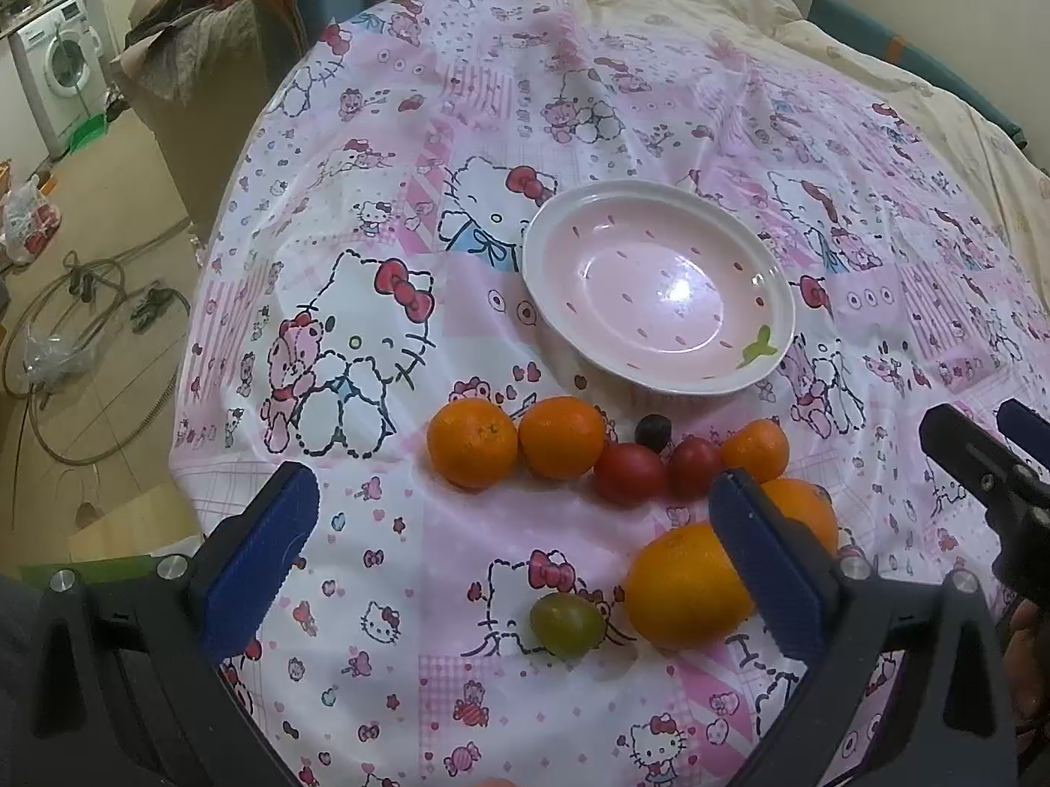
Question: Which side edge, right or left, would the big orange located at (687, 597) leave the frame through if it took the longest horizontal path out?
Answer: left

Question: If the big orange located at (687, 597) were dragged vertically to the bottom of the photo, would the bottom-left quarter contain it?
Answer: no

Question: If y grows downward from the top of the photo, does the big orange located at (687, 597) have a smaller y than the large orange located at (561, 431)?
Answer: no

